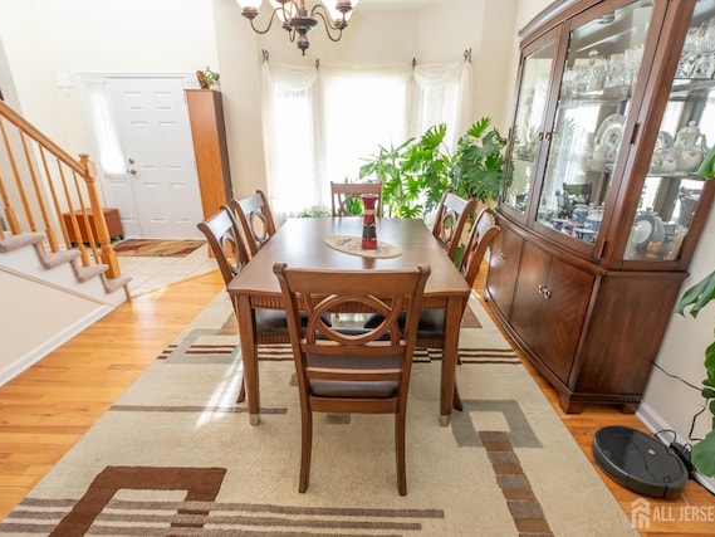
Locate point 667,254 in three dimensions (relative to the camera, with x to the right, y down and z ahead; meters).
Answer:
(1.37, -0.06, 1.54)

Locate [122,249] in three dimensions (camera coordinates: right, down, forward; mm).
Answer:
(-2903, -232, 4398)

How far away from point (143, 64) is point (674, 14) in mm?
4904

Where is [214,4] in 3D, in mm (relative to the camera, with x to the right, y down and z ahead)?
(-1355, -2500, 3359)

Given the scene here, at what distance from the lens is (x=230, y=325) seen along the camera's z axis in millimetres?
2634

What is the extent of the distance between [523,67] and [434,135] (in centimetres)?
87

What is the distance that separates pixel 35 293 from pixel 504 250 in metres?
3.09

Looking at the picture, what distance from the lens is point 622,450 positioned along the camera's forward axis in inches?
59.4

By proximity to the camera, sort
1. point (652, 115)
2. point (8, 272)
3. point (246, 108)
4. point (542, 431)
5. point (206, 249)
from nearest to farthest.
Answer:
point (652, 115)
point (542, 431)
point (8, 272)
point (246, 108)
point (206, 249)

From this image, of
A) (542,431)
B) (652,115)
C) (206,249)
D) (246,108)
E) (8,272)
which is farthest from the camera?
(206,249)

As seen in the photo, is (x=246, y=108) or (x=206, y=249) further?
(x=206, y=249)

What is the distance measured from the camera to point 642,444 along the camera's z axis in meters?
1.53

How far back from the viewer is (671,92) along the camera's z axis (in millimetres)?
1359

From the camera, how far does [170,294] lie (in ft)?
10.4

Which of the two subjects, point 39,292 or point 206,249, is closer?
point 39,292

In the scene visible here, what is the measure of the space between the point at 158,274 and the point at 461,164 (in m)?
3.14

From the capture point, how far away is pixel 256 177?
12.9 ft

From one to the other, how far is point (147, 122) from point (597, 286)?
5000mm

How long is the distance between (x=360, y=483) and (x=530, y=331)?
1.35m

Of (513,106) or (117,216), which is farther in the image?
(117,216)

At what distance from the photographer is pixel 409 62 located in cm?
376

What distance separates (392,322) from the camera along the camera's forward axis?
1.14 m

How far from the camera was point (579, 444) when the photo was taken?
1.62 meters
